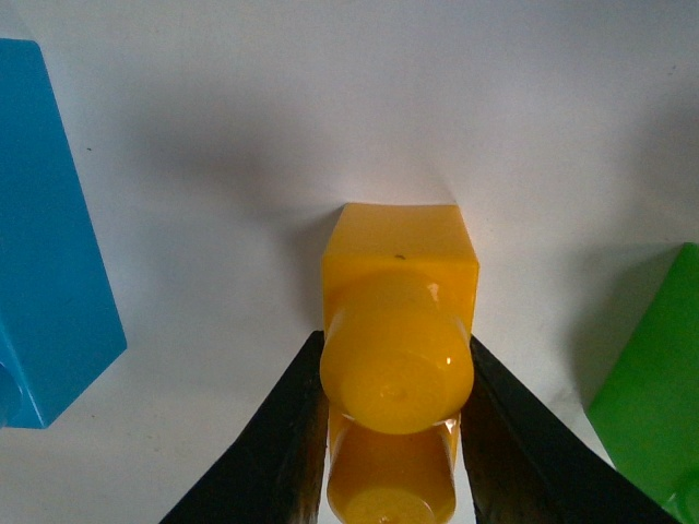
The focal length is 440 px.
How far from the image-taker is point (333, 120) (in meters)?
0.111

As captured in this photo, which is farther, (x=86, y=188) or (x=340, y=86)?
(x=86, y=188)

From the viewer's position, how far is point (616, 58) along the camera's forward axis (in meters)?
0.098

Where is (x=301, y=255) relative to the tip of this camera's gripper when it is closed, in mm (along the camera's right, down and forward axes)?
(-24, -22, 26)

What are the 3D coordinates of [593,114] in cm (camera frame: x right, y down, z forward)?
(5.9, -3.7, 10.4)

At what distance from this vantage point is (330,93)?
4.25 inches

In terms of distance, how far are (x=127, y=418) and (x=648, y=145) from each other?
0.636 ft

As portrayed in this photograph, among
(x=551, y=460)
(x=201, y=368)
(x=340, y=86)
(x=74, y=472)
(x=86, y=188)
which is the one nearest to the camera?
(x=551, y=460)

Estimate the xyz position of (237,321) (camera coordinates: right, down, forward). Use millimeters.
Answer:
(-36, 17, 142)

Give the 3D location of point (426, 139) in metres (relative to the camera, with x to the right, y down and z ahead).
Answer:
(0.020, -0.033, 0.110)

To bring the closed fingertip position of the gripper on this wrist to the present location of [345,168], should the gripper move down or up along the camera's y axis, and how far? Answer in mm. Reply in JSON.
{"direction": "up", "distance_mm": 45}

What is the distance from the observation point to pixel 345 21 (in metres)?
0.101

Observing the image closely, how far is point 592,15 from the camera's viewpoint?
0.095 m

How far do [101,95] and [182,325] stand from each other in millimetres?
73

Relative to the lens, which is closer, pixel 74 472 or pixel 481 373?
pixel 481 373

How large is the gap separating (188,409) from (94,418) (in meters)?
0.042

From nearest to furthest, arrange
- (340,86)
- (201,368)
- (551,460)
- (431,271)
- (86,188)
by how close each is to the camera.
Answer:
(551,460) → (431,271) → (340,86) → (86,188) → (201,368)

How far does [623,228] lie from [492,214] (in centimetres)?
3.5

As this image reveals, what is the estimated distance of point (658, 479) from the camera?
4.01 inches

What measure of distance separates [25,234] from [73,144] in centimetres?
3.1

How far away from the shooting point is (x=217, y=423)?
16.4 centimetres

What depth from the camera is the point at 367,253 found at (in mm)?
86

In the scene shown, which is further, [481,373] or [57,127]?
[57,127]

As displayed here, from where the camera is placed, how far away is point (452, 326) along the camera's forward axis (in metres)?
0.075

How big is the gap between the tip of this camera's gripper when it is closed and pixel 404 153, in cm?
4.9

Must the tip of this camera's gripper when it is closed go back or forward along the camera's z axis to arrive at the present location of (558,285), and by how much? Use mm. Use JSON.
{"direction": "forward", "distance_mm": 21}

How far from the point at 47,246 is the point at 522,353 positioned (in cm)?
13.9
